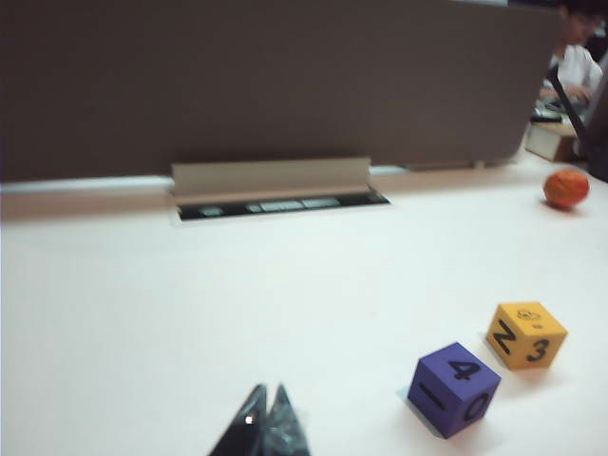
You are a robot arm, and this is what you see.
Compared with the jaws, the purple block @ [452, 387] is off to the right.
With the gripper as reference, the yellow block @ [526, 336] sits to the right.
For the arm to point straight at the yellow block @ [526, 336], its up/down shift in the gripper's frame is 22.2 centimetres down.
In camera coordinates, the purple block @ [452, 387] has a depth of 35.8 centimetres.
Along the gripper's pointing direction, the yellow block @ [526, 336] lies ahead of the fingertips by 26.1 centimetres.
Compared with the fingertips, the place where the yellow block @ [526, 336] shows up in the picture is higher.
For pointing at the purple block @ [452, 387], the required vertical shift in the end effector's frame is down.
